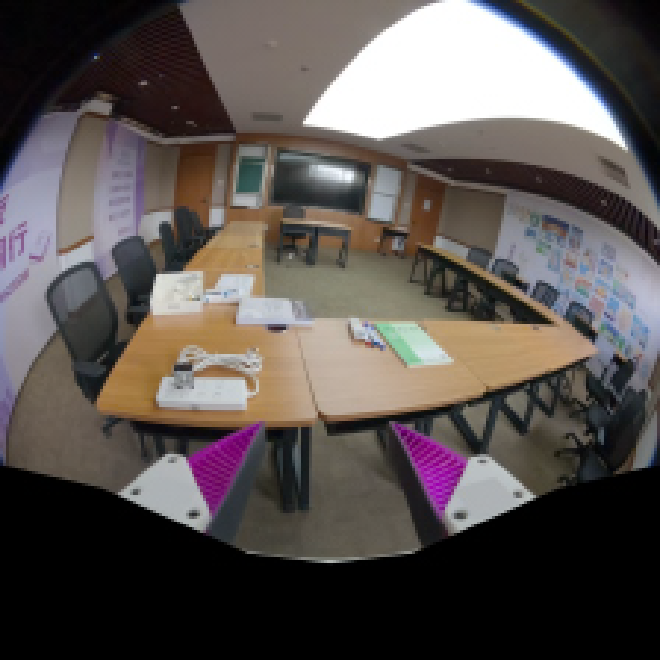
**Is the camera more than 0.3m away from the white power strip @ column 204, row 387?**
Yep.

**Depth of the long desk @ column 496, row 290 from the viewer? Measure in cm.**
269.7

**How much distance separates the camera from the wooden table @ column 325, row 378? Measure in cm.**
69.6

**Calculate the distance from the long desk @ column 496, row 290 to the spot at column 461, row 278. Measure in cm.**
82.2

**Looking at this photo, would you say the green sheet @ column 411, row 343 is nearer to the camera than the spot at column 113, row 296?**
Yep.

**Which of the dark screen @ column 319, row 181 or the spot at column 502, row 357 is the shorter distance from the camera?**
spot at column 502, row 357

